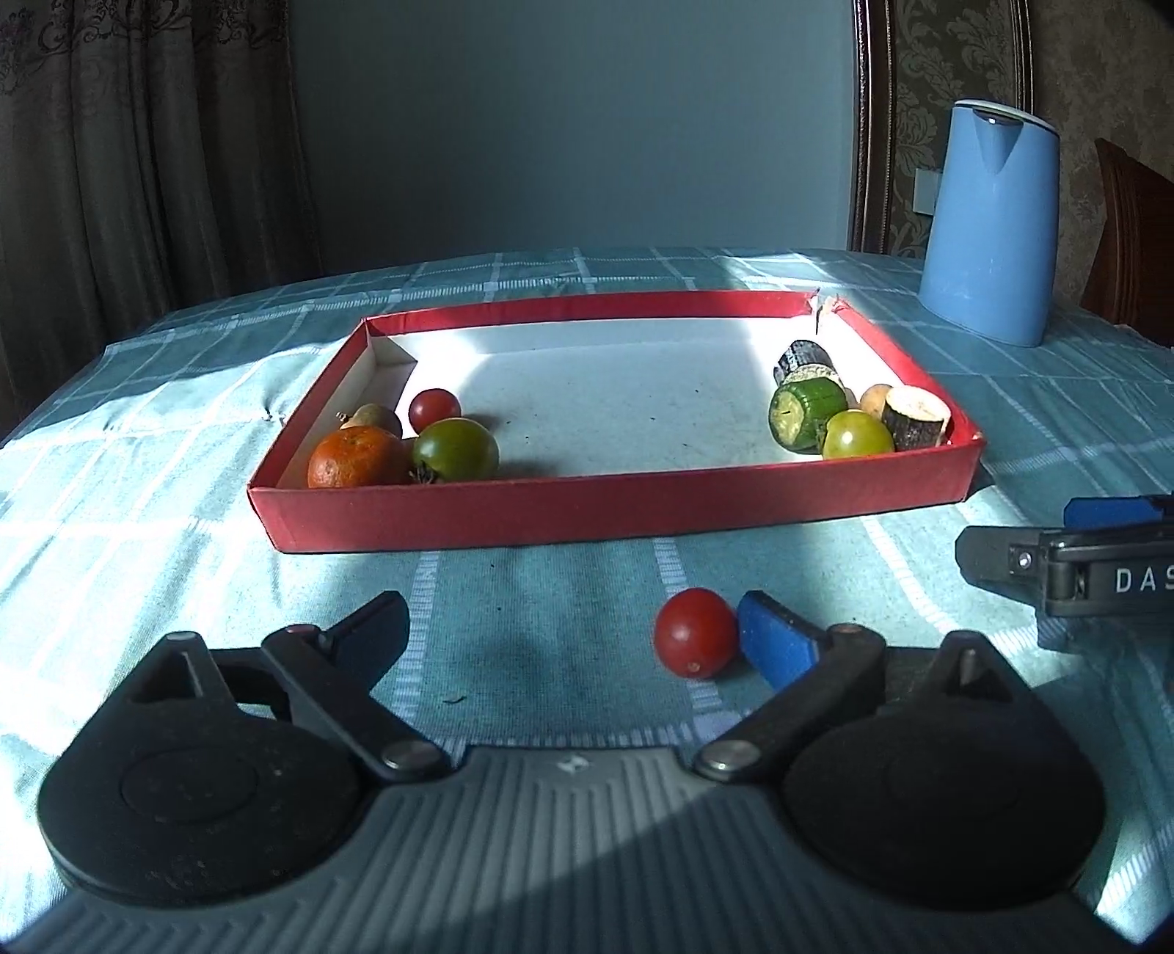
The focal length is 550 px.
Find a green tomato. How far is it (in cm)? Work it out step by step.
Location: (454, 448)
Edge pixels: (411, 453), (497, 445)
Apparent size = √((497 − 411)² + (453 − 445)²) = 86 px
Actual size ≈ 3.4 cm
Distance = focal length × actual size / apparent size = 550 × 3.4 / 86 = 21.7 cm
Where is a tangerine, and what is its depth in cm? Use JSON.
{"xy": [365, 455], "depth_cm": 20.1}
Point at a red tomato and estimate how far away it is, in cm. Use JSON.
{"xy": [695, 634], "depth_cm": 14.3}
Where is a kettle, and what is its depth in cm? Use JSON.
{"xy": [988, 273], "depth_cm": 37.6}
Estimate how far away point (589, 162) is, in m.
1.01
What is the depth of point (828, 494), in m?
0.20
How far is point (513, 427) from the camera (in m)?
0.27
